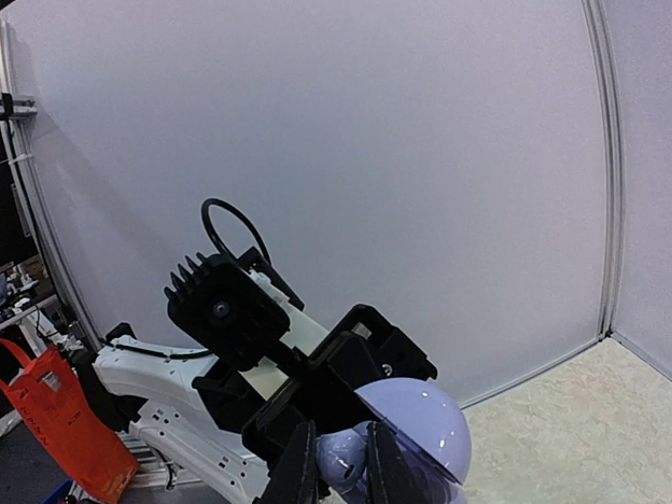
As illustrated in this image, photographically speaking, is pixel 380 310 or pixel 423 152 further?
pixel 380 310

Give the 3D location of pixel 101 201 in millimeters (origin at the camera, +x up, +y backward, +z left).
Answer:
(75, -473, 352)

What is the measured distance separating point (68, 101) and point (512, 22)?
0.715 metres

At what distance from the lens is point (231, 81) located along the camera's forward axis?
45.4cm

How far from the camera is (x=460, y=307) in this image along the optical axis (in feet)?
2.042

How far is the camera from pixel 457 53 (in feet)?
1.600

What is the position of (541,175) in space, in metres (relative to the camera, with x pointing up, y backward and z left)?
(0.136, -0.573, -0.363)

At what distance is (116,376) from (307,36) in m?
0.496

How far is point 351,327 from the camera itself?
0.632ft

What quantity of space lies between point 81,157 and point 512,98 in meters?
0.685

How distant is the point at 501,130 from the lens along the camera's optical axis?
53.7cm

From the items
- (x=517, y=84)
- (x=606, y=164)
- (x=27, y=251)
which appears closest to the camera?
(x=517, y=84)

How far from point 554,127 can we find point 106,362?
76.4 cm

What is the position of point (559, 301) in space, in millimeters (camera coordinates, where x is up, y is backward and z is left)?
(-103, -666, -466)

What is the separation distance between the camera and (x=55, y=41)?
379 millimetres

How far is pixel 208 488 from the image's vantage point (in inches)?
22.48

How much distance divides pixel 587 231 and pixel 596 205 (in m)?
0.057

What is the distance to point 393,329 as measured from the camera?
18.9 cm

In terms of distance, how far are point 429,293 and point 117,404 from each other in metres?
0.498

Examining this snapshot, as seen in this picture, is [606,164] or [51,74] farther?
[606,164]

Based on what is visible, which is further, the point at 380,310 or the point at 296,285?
the point at 380,310

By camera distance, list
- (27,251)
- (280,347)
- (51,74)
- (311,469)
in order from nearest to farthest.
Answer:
1. (311,469)
2. (280,347)
3. (51,74)
4. (27,251)

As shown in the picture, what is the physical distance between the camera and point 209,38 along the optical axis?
0.429 meters
